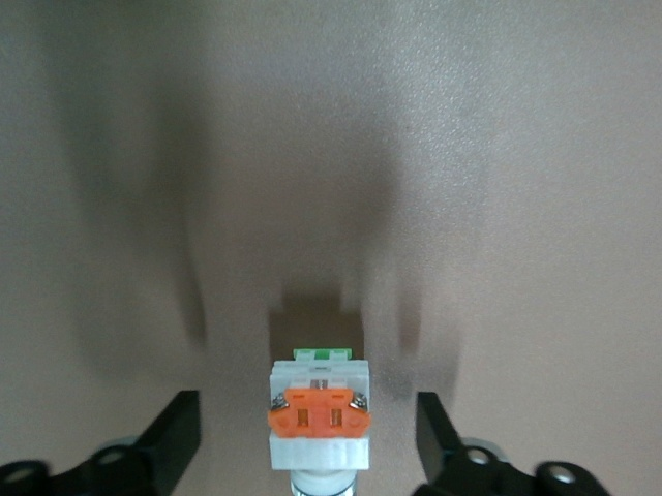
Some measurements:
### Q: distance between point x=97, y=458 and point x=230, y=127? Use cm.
10.8 centimeters.

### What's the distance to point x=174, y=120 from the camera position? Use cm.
14.1 centimeters.

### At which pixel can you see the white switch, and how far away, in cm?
x=319, y=424, 14.1 centimeters

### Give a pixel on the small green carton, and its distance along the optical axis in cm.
I don't see any small green carton in this image.

